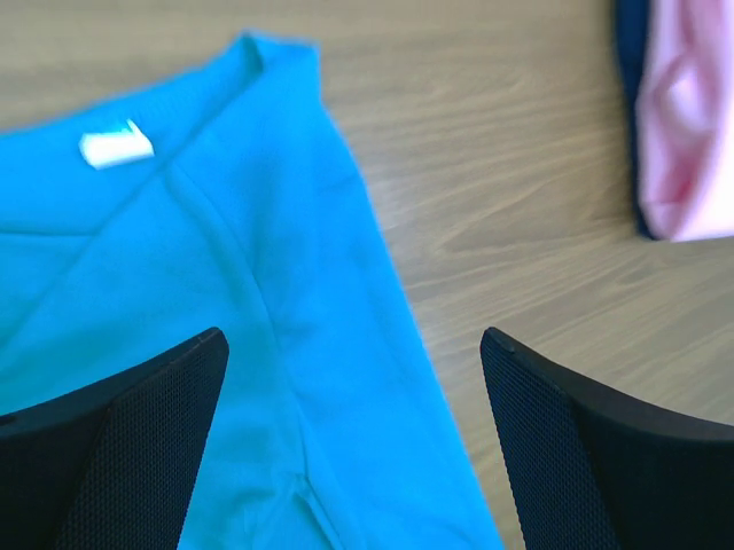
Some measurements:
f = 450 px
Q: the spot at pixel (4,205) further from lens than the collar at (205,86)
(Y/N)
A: N.
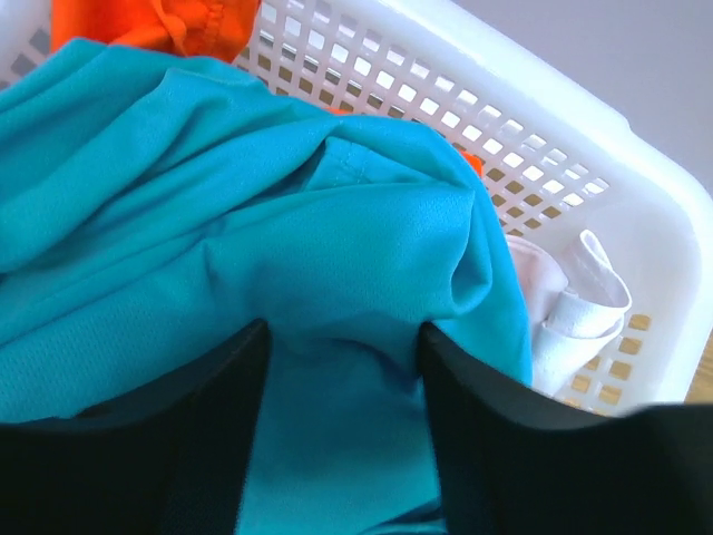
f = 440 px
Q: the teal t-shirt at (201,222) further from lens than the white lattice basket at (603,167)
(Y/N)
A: N.
